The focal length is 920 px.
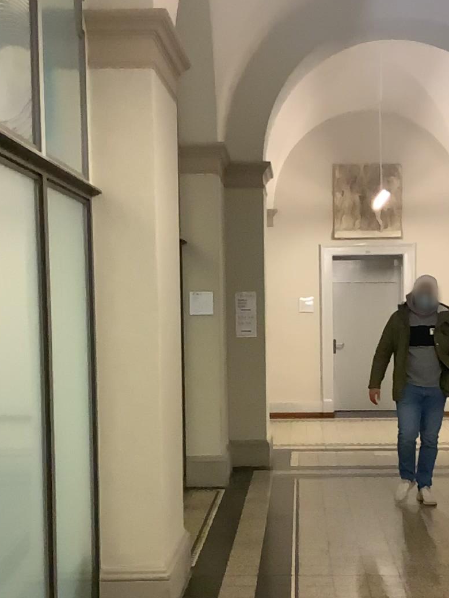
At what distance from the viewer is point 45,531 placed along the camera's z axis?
12.1 feet

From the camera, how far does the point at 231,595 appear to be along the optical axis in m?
4.90

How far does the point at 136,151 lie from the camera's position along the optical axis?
187 inches

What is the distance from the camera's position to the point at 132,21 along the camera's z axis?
4727 millimetres

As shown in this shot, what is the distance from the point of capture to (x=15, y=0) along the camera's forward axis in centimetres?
342

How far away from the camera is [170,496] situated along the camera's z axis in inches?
195

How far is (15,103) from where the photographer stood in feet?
10.9

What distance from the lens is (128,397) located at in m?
4.64

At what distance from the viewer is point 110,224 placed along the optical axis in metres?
4.59
